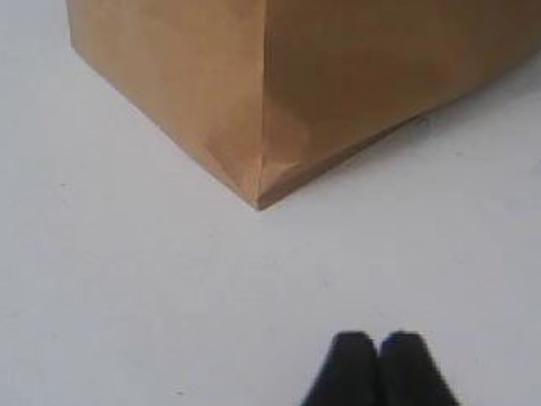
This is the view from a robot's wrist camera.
| the surface at column 536, row 376 range from camera | 27.5 cm. |
| the surface at column 199, row 171 depth from viewpoint | 33.2 cm. |
| the surface at column 127, row 184 distance to camera | 32.6 cm. |
